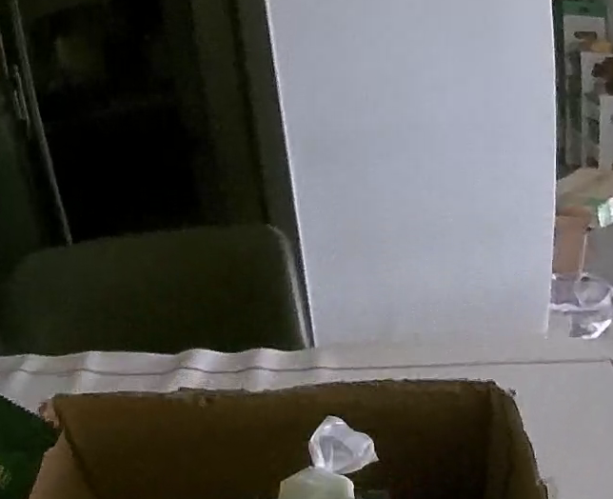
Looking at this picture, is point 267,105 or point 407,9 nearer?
point 407,9

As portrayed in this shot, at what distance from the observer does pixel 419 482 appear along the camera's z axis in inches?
10.91

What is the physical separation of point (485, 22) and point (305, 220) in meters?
0.61

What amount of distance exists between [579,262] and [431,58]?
0.90 metres

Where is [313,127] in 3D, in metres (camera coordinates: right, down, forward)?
(0.015, -0.271, 1.279)

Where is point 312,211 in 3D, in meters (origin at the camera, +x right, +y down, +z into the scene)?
(0.014, -0.087, 1.357)

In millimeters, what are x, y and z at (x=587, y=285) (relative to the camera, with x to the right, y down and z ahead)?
(851, 83, 1636)

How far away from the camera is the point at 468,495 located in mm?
278

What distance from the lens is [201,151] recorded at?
1538 mm

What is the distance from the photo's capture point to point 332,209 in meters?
1.35

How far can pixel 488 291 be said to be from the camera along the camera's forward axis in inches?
54.27

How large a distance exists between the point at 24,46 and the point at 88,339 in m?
1.12

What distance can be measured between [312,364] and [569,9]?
149.45 inches

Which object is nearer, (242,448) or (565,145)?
(242,448)

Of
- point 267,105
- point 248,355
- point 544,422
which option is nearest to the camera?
point 544,422

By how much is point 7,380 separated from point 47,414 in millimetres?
406

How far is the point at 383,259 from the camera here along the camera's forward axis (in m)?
1.38

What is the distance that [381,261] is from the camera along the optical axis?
138.3cm

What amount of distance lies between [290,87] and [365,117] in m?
0.17

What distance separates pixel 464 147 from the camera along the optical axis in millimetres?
1253

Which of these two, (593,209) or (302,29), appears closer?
(302,29)

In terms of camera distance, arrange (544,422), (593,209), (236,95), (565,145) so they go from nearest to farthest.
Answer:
(544,422) < (236,95) < (593,209) < (565,145)

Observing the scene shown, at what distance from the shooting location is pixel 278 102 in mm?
1266
